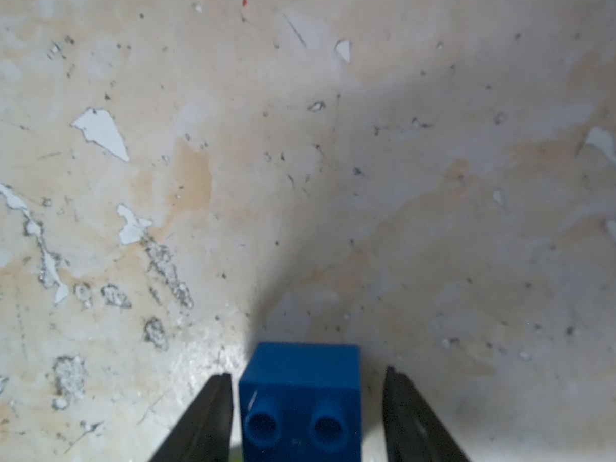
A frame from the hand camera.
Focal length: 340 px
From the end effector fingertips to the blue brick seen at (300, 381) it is 1.4 cm.
